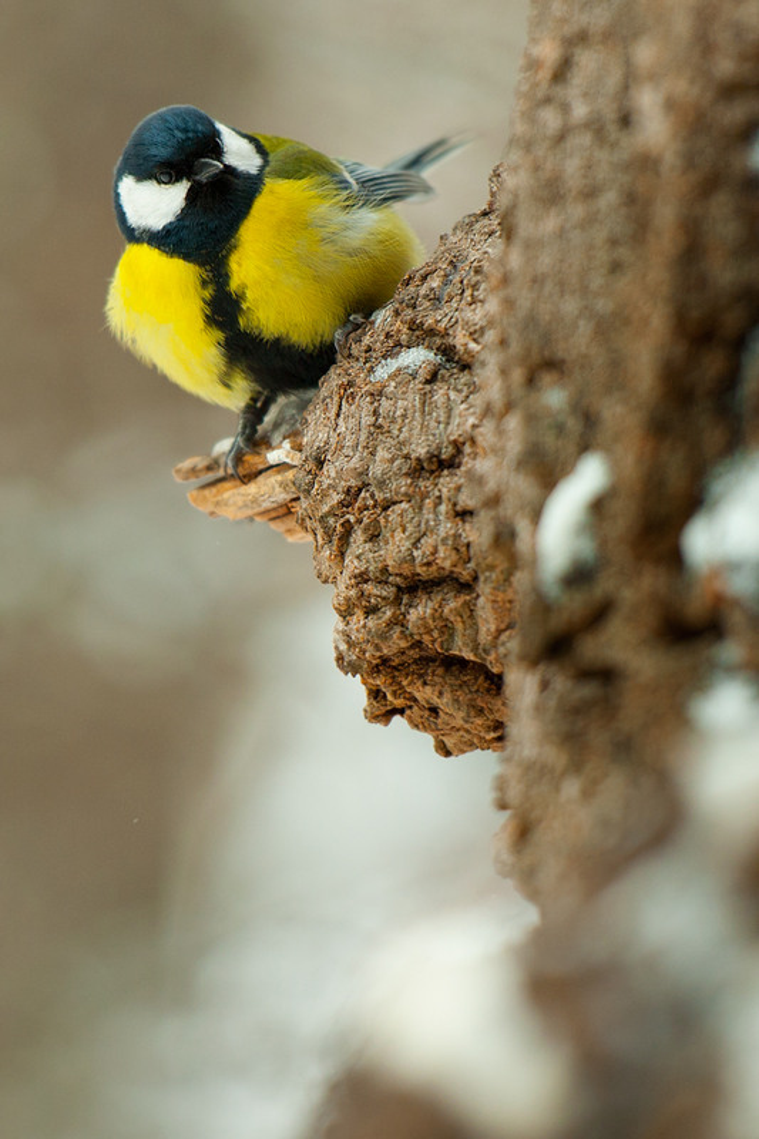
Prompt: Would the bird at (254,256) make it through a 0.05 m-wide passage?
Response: Nope.

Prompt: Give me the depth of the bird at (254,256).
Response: 0.324 m.

